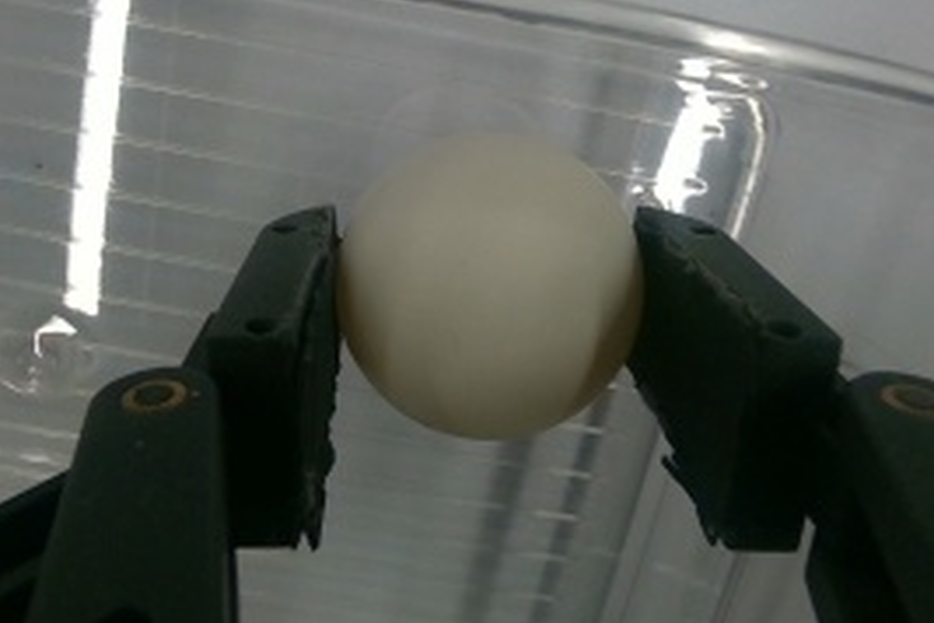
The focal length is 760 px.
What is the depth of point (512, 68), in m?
0.140
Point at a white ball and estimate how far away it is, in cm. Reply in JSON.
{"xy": [487, 285], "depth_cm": 7.7}
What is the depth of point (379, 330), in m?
0.084
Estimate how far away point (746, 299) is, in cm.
7.6
